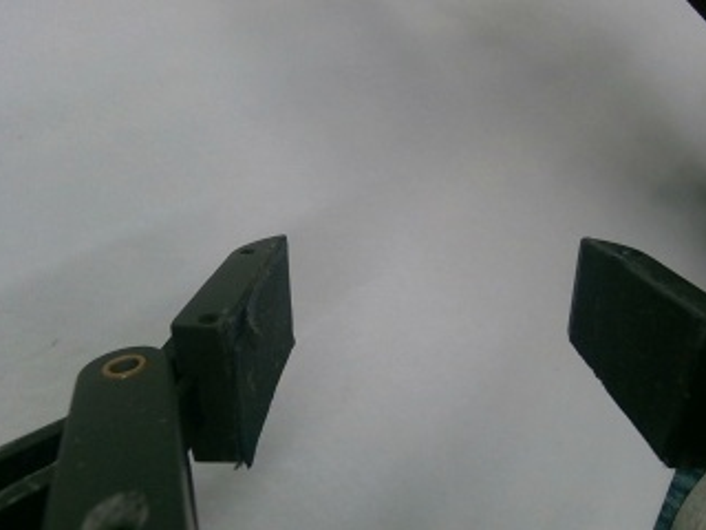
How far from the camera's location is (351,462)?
14.9 centimetres

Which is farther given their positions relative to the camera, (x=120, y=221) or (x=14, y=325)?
(x=120, y=221)

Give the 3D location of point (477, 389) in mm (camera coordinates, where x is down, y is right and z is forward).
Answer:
(47, 47, 176)

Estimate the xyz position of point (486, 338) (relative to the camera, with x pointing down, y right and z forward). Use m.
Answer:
(0.029, 0.053, 0.188)

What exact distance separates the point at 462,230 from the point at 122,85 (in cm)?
14.1

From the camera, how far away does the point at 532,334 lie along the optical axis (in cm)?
19.8

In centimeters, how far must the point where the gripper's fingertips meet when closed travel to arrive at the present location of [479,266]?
9.8

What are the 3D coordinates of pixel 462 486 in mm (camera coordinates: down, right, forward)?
(75, 37, 159)

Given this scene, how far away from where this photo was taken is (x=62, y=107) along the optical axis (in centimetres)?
16.1

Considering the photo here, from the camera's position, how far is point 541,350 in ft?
0.64

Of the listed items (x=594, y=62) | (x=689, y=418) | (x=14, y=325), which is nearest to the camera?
(x=689, y=418)

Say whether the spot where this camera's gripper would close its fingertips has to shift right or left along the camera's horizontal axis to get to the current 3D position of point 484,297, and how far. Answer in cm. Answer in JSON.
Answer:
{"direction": "right", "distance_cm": 3.7}

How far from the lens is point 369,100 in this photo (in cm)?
21.8

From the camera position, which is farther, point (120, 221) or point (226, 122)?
point (226, 122)

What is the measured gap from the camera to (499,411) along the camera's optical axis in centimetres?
17.6

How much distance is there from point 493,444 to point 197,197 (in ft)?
0.45

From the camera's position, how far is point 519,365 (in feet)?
0.62

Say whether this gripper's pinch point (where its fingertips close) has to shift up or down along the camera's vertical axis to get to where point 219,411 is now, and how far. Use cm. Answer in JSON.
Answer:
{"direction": "down", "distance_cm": 2.0}

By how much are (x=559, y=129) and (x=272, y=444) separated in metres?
0.23

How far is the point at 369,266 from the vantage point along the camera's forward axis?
181 millimetres

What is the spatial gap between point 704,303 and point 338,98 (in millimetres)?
171

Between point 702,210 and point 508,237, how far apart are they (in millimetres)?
174

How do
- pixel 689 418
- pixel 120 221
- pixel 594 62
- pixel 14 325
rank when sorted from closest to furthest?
1. pixel 689 418
2. pixel 14 325
3. pixel 120 221
4. pixel 594 62

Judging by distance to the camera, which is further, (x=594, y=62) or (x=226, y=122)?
(x=594, y=62)

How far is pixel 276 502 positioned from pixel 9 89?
151 millimetres

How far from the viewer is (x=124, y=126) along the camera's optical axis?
167 millimetres

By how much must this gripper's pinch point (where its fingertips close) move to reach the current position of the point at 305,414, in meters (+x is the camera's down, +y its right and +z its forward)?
(0.044, -0.032, 0.039)
